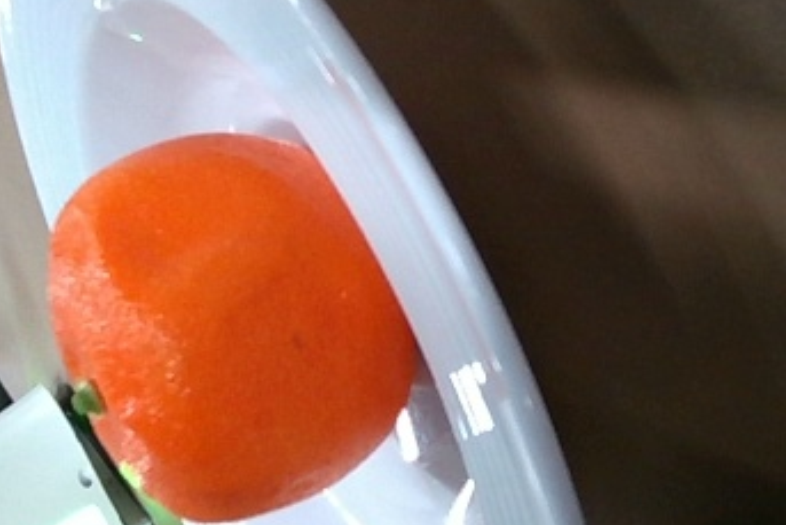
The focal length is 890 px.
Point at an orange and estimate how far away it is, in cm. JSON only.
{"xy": [232, 324], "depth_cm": 14.1}
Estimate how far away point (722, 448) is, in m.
0.124
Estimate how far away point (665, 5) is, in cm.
10.3
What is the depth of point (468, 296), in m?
0.108
